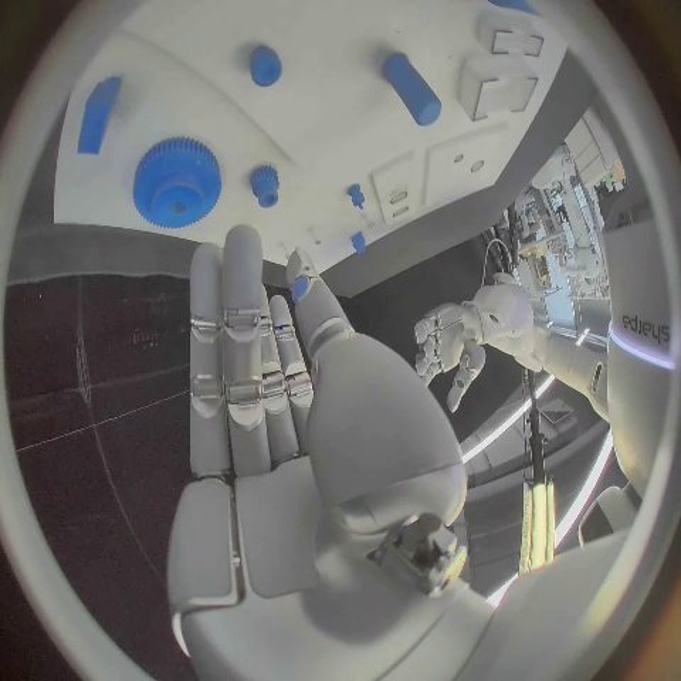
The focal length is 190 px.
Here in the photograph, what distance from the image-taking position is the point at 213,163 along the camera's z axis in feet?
0.285

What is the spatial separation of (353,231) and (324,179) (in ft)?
0.433

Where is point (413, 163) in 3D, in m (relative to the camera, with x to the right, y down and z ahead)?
(0.085, -0.152, 0.162)

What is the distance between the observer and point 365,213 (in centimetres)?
23.8

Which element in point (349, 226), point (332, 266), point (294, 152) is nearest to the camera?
point (294, 152)

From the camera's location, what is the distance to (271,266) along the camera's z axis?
0.271 metres

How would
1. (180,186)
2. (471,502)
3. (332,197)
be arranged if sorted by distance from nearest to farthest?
1. (180,186)
2. (332,197)
3. (471,502)

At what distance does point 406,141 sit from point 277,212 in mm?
138

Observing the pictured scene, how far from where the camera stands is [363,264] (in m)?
0.453

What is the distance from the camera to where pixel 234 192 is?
0.411ft

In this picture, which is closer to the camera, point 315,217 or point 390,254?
point 315,217

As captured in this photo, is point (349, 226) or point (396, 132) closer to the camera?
point (396, 132)

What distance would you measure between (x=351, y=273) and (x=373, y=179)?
0.313m

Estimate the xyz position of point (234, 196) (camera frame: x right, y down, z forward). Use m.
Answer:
(-0.082, -0.095, 0.129)

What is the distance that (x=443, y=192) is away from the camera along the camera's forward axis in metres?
0.225

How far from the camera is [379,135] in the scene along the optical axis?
0.122m

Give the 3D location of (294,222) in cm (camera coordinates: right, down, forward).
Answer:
(-4.5, -10.8, 19.9)

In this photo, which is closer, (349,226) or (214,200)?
(214,200)

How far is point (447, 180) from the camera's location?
0.197 metres

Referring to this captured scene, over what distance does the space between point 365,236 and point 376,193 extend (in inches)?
4.07

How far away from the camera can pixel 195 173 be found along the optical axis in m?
0.080

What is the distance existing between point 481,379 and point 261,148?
156.6 centimetres

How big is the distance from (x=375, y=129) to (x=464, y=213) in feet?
1.150
